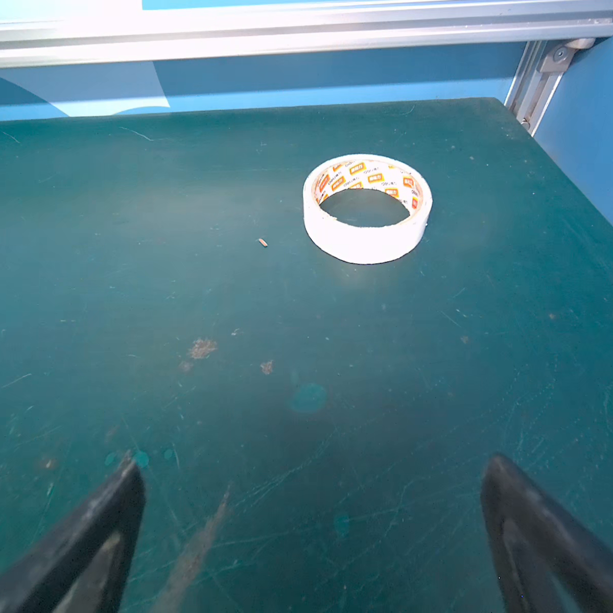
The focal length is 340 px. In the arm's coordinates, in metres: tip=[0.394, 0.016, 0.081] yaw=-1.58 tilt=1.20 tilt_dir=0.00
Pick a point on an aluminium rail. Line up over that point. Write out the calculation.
Aluminium rail: at (128, 32)
Where the gripper would land: (301, 527)
Error right in the image ≈ -0.153 m
Error up in the image ≈ 0.340 m
Image right, in the arm's axes = (cos(yaw), sin(yaw)) = (cos(-1.58), sin(-1.58)) = (-0.009, -1.000)
Image up, in the arm's axes = (-sin(yaw), cos(yaw)) = (1.000, -0.009)
Move = error right × image right + error up × image up = -0.153 × (-0.009, -1.000) + 0.340 × (1.000, -0.009) = (0.341, 0.150) m
New position = tip + move = (0.394, 0.016) + (0.341, 0.150) = (0.735, 0.166) m
Length of the move = √(0.341² + 0.150²) = 0.373 m
Lined up before the move (within 0.02 m)? 0.373 ≥ 0.02, so no
